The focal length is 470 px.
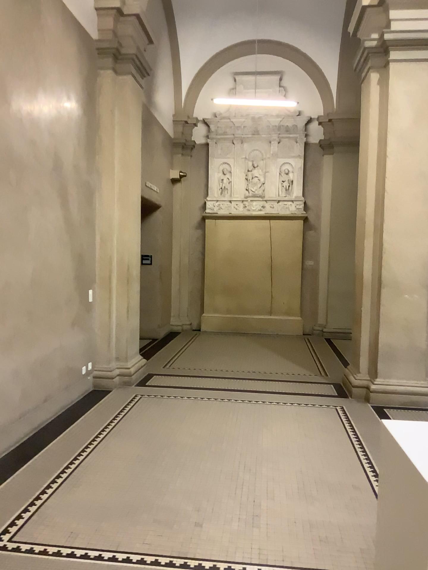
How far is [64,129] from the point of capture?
4984 millimetres

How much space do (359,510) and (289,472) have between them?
2.05ft

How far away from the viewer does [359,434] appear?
172 inches

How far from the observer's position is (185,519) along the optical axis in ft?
9.64

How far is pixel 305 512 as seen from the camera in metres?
3.04

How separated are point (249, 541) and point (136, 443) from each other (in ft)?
5.19

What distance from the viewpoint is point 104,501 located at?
10.2ft

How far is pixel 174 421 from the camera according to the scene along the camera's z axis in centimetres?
460

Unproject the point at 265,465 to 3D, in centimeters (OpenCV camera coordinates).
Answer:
(41, 146, 369)

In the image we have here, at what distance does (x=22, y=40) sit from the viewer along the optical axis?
402 centimetres

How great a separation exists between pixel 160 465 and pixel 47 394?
1.64 metres

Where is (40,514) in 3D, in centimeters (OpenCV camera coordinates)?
(-108, 147, 296)

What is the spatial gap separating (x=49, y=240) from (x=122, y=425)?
1916 mm

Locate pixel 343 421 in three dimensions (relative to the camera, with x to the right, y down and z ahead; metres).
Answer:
(1.31, 1.43, 4.75)

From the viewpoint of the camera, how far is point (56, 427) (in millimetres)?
4352

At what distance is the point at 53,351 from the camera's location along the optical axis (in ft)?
15.8
